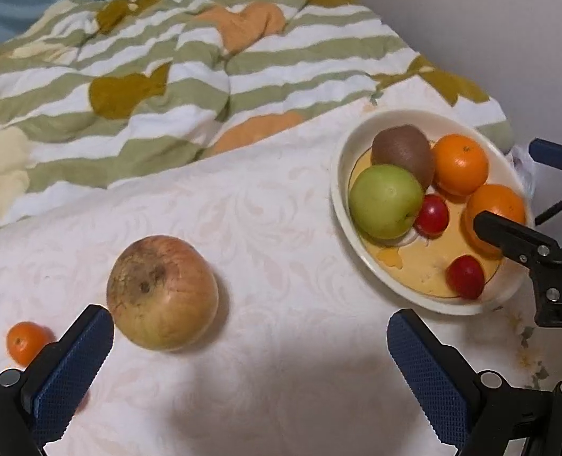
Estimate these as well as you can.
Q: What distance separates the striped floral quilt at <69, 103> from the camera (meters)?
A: 0.522m
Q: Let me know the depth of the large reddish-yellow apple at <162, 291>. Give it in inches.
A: 6.7in
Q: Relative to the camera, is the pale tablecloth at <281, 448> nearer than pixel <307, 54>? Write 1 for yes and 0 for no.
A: 1
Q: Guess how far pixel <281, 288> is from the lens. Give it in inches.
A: 9.3in
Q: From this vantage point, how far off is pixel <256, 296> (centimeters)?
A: 23.3cm
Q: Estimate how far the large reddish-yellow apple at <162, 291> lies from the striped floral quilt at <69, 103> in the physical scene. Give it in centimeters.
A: 57.7cm
